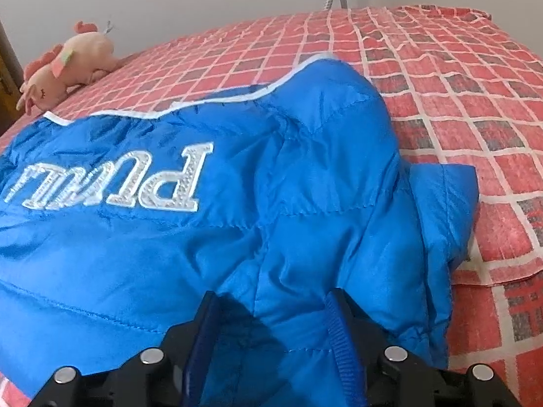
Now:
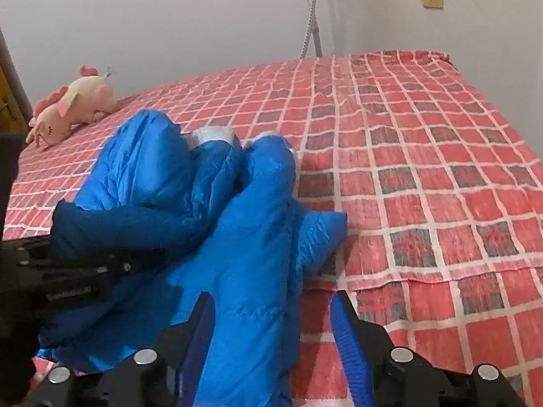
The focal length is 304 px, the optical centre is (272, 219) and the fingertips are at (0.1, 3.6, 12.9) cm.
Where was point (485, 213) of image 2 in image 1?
out of view
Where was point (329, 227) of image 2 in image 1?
[464, 188]
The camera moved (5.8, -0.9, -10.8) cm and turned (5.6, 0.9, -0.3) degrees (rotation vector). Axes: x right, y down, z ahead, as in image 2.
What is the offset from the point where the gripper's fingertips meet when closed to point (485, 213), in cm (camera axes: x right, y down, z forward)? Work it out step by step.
Match in image 1: out of view, so can't triangulate
Depth ≈ 25.9 cm
Right of the camera ≈ 22.2 cm
Down from the camera ≈ -0.5 cm
Offset = (right, down, depth) - fingertips = (22.2, -0.5, 25.9) - (0.1, 3.6, 12.9) = (22.1, -4.1, 13.0) cm
Between the fingers? no
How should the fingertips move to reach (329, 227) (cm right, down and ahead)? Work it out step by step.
Match in image 1: (464, 188)
Lens distortion: too large to triangulate
Depth ≈ 25.5 cm
Right of the camera = (x - centre x) * depth / focal length = (329 - 272) * 25.5 / 304 = 4.8 cm
Down from the camera = (y - centre y) * depth / focal length = (227 - 219) * 25.5 / 304 = 0.7 cm
Offset = (right, down, depth) - fingertips = (4.8, 0.7, 25.5) - (0.1, 3.6, 12.9) = (4.7, -2.9, 12.6) cm
Between the fingers? no
